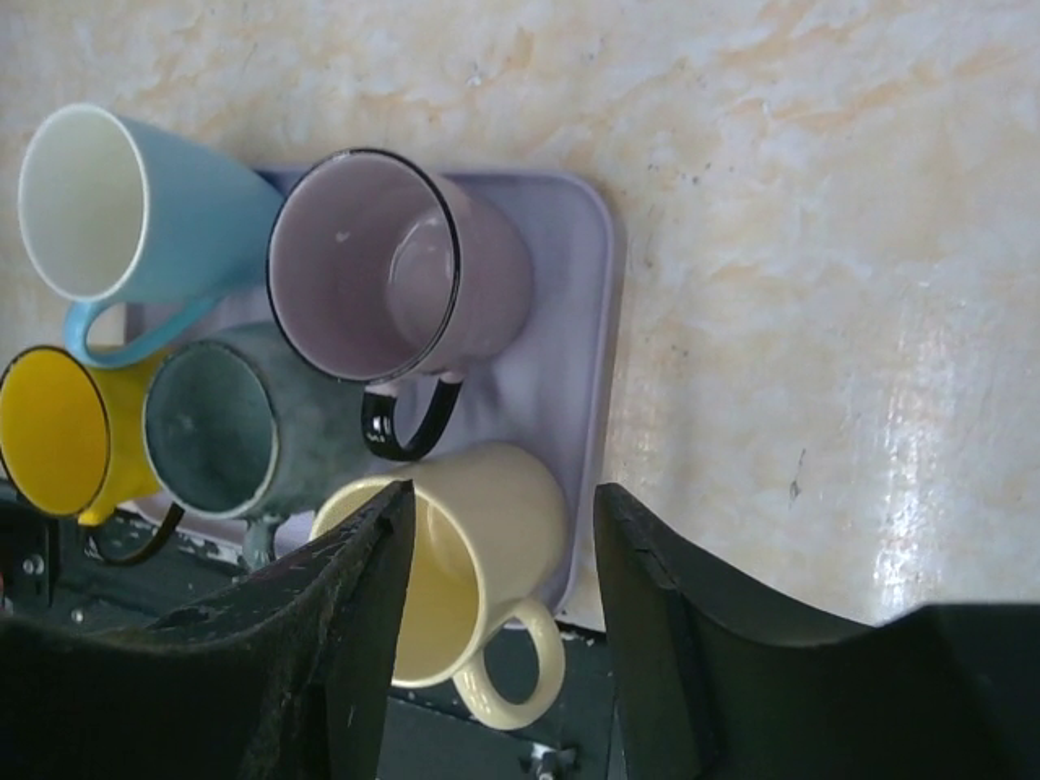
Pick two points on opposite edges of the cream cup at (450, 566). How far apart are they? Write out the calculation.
Physical size: about 10.6 cm
Opposite edges: (422, 463), (496, 728)
Size in the image = sqrt((496 - 422)^2 + (728 - 463)^2) = 275 px
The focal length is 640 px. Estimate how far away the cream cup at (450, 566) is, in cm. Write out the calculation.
Distance = focal length * physical size / size in the image = 640 * 10.6 / 275 = 24.7 cm
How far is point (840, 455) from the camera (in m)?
0.27
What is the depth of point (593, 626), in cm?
31.4
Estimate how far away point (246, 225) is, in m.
0.31
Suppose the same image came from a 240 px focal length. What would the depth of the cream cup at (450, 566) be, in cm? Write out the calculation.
Distance = focal length * physical size / size in the image = 240 * 10.6 / 275 = 9.3 cm
